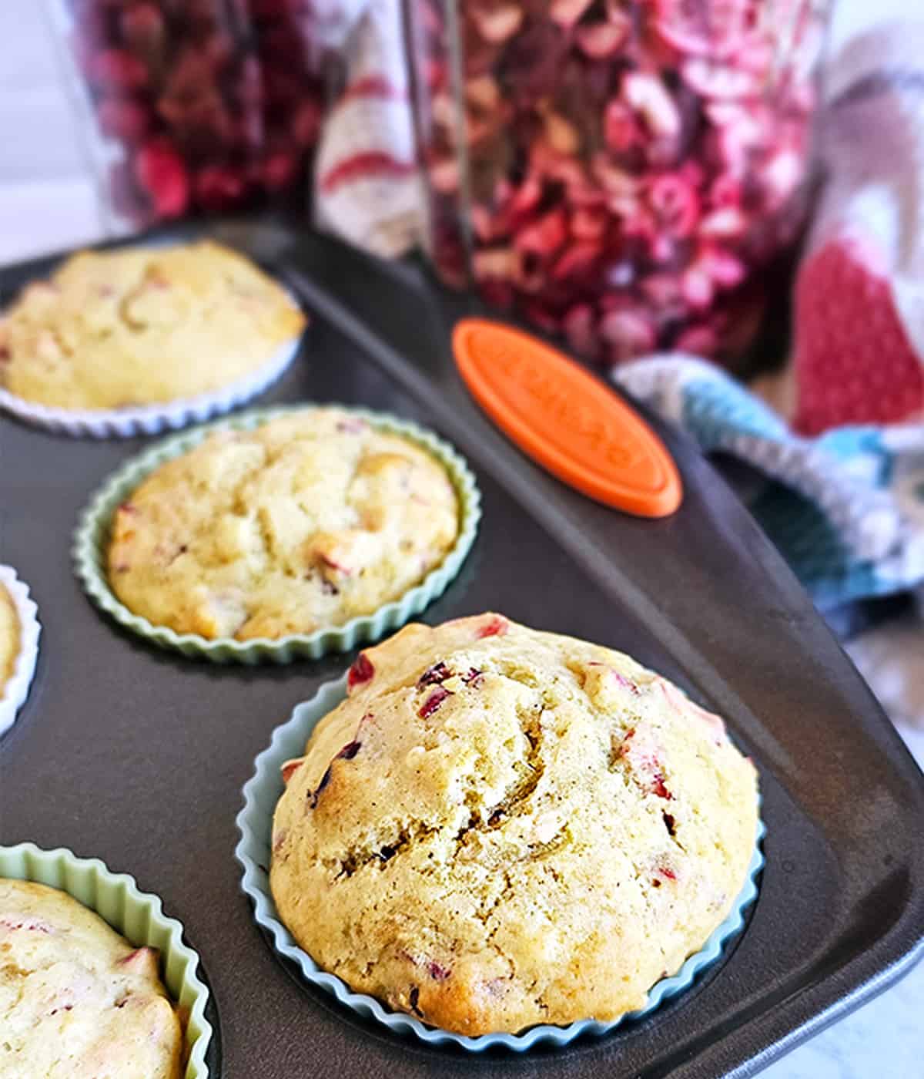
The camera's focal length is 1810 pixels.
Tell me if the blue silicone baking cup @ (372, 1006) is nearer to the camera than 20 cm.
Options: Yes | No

No

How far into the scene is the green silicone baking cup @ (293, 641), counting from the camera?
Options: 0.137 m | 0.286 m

0.286 m

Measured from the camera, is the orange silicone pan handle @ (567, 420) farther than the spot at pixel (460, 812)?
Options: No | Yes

Yes

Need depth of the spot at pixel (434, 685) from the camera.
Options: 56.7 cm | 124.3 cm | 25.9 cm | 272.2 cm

25.9 cm

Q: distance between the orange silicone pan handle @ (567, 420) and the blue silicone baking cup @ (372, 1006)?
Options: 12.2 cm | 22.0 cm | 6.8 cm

12.2 cm

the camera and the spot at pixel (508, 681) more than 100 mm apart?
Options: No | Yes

Yes

